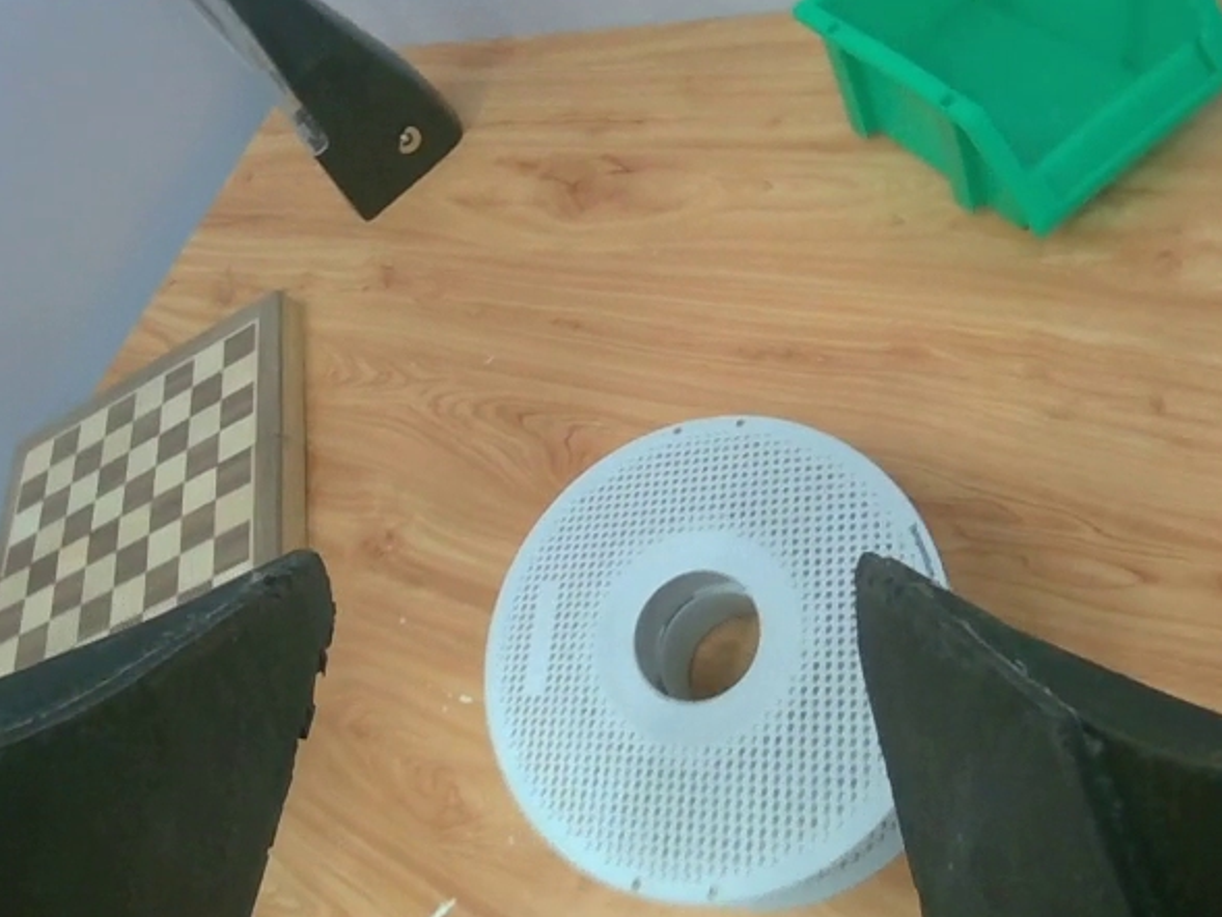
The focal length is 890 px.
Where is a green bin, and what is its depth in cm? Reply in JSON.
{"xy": [1028, 75], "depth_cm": 48.0}
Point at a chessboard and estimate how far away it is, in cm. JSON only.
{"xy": [154, 496], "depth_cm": 63.0}
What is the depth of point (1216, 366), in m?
0.381
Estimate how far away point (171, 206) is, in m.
0.837
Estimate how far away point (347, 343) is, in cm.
65.3
